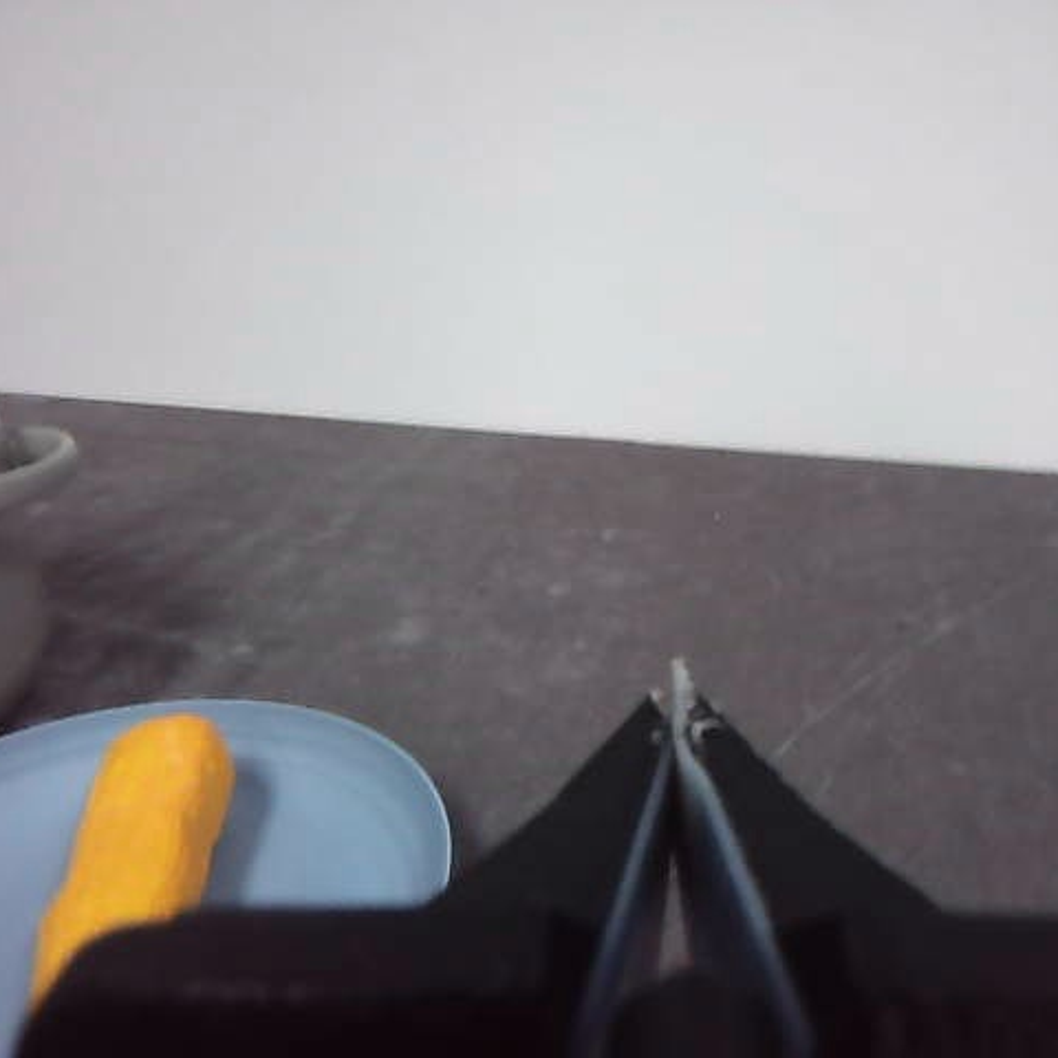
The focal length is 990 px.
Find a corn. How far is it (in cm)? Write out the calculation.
Location: (142, 849)
Opposite edges: (73, 846), (201, 895)
Size in pixels = √((201 − 73)² + (895 − 846)²) = 137 px
Actual size ≈ 4.0 cm
Depth = focal length × actual size ÷ size in pixels = 990 × 4.0 ÷ 137 = 28.9 cm
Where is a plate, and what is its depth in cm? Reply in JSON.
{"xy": [329, 816], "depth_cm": 35.7}
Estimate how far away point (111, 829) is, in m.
0.30
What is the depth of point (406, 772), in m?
0.36
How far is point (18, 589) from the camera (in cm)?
37.3
